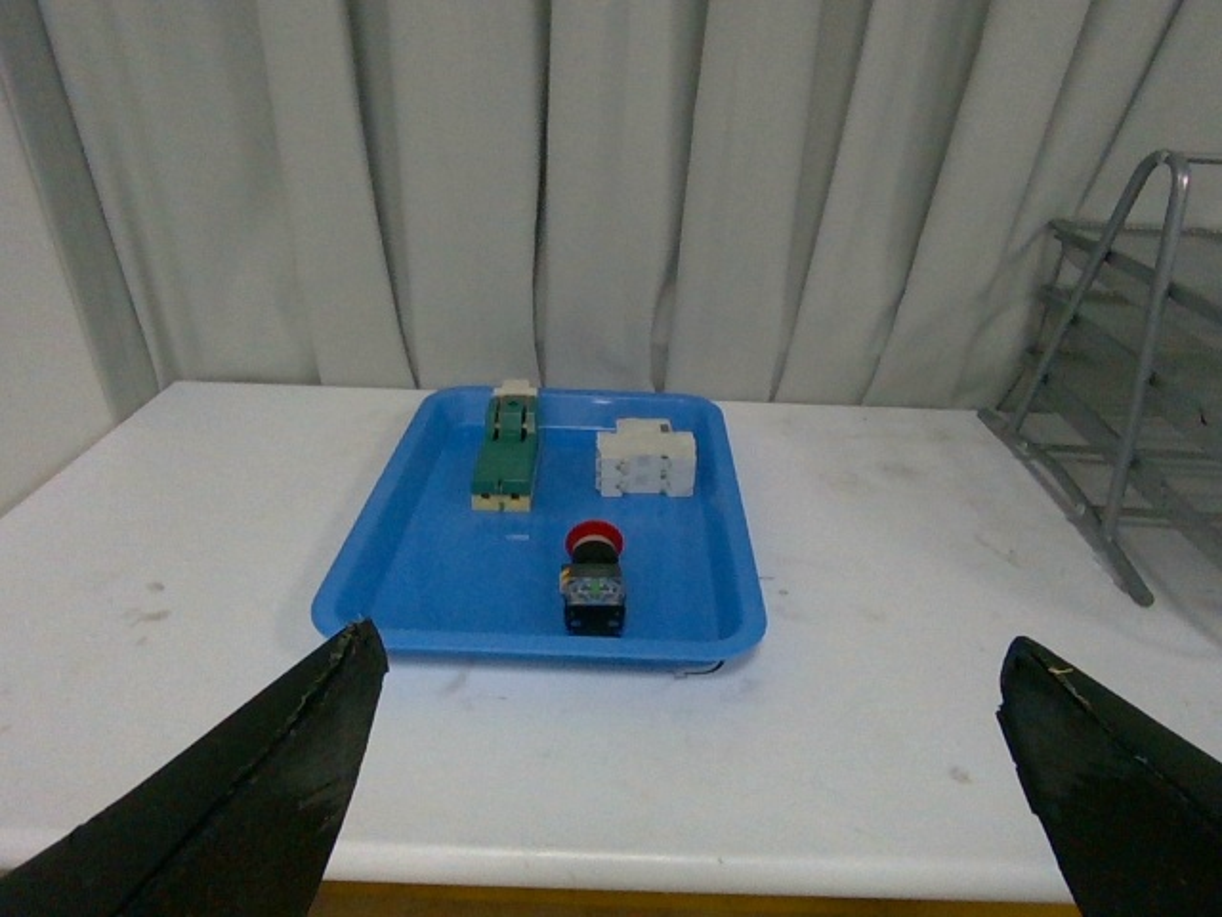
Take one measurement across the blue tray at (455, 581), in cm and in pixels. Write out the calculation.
True span: about 26.0 cm
Edge pixels: (359, 517), (747, 533)
Span in the image = sqrt((747 - 359)^2 + (533 - 517)^2) = 388 px
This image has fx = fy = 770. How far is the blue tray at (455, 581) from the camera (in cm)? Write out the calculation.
Depth = focal length * true span / span in the image = 770 * 26.0 / 388 = 51.6 cm
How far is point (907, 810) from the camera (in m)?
0.369
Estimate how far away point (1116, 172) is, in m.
0.614
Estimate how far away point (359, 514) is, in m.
0.515
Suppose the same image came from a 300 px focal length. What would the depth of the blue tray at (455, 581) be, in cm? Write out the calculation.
Depth = focal length * true span / span in the image = 300 * 26.0 / 388 = 20.1 cm
